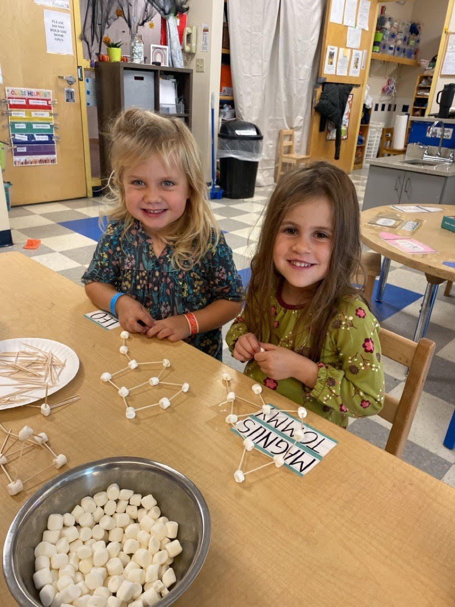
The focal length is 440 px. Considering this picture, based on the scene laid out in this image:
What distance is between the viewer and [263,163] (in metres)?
5.84

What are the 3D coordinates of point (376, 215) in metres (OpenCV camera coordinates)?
(0.80, -0.47, 2.36)

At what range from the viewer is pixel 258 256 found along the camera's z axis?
3.33ft

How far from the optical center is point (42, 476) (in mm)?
624

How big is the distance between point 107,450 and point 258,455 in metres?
0.23

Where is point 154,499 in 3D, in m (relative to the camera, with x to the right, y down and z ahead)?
(-0.09, 0.24, 0.55)

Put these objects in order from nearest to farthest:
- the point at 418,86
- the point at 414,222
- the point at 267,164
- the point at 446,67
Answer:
the point at 414,222 → the point at 446,67 → the point at 267,164 → the point at 418,86

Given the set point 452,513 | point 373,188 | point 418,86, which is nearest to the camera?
point 452,513

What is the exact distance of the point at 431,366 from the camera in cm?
216

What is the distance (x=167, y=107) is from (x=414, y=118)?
2.50 metres

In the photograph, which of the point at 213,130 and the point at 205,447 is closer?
the point at 205,447

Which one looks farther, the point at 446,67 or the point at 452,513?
the point at 446,67

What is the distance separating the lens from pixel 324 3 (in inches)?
226

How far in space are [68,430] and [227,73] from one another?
563 centimetres

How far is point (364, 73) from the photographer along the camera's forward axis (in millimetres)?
6906

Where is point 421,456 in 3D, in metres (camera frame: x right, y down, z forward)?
(0.71, 0.56, 1.62)

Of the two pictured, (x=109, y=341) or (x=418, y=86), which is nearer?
(x=109, y=341)

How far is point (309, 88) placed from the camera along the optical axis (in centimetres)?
614

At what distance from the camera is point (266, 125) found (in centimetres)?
575

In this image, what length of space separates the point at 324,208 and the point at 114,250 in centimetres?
62

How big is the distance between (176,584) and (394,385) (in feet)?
5.83

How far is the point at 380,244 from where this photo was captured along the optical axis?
6.01 ft

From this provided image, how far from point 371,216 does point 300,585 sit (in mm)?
2113
